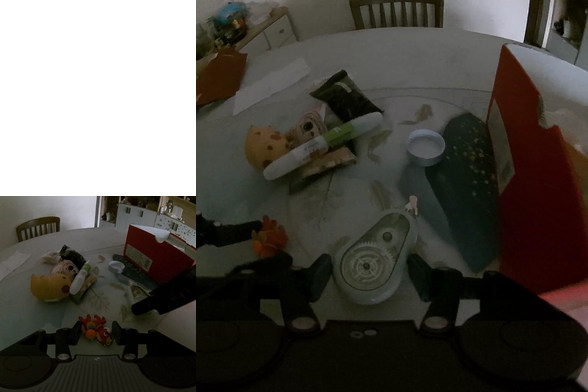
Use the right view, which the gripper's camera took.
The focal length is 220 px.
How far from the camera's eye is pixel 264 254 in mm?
175

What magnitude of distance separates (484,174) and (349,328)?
0.203 meters

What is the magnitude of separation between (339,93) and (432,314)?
0.245 meters

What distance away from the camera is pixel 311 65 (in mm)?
368

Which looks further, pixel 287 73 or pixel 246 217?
pixel 287 73

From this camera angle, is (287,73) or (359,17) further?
(359,17)

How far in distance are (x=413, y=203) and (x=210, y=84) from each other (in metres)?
0.548

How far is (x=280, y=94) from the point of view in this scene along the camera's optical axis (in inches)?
12.82

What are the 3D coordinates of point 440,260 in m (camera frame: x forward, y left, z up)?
(0.177, -0.040, -0.053)

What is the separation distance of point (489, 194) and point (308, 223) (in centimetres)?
17.6

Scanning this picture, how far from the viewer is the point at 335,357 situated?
0.041m

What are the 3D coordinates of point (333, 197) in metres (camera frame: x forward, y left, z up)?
(0.214, 0.057, -0.002)

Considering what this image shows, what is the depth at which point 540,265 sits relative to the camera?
4.09 inches

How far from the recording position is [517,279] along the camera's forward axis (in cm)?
13.0

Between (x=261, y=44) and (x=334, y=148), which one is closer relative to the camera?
(x=334, y=148)

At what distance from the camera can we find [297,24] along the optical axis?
87.7 centimetres

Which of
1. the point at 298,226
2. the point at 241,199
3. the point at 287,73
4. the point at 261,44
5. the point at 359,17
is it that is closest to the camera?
the point at 298,226

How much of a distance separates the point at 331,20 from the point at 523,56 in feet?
3.807

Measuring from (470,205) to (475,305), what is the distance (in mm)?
90

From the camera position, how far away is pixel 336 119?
0.259 meters

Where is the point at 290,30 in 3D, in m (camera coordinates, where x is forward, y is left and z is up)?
(0.859, 0.503, 0.887)

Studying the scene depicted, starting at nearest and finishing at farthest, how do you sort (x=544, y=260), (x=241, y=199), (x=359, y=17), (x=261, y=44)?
(x=544, y=260), (x=241, y=199), (x=261, y=44), (x=359, y=17)

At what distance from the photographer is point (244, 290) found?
67mm
